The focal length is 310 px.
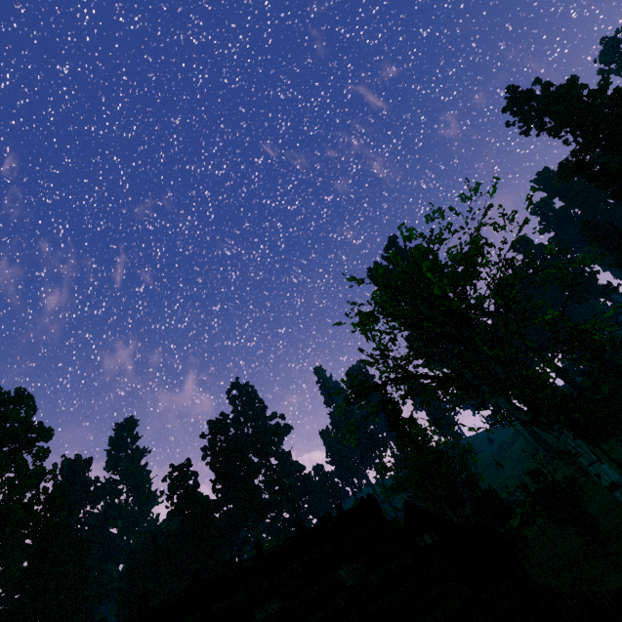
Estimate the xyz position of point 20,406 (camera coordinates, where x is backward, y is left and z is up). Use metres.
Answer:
(-59.33, 55.46, -18.24)

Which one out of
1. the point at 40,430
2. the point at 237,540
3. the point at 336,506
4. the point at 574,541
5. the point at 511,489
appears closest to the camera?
the point at 336,506

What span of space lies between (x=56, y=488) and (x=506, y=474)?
314 ft

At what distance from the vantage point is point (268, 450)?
237 ft

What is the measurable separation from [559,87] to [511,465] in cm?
8221

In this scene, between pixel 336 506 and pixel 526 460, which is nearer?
pixel 336 506

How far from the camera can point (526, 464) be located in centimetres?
7105

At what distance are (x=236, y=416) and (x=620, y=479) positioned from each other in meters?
77.6

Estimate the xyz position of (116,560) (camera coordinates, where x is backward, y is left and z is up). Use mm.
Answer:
(-74767, 46710, -60029)

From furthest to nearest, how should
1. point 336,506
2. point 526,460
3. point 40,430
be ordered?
point 526,460
point 40,430
point 336,506

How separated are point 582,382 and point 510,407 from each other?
73231 mm

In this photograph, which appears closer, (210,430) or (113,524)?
(210,430)

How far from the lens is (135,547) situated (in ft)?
236

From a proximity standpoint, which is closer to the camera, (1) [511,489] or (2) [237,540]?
(1) [511,489]

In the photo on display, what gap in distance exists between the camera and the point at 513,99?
6058 centimetres

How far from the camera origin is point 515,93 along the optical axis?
192 feet

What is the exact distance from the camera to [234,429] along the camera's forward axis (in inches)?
2821

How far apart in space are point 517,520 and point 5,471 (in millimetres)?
82287

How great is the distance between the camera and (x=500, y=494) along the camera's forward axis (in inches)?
2478

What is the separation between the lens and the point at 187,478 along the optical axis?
6512cm

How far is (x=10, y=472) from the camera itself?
159 ft

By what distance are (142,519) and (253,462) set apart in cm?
3448

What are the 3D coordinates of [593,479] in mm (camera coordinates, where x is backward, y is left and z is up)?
(-45336, -40852, -24498)
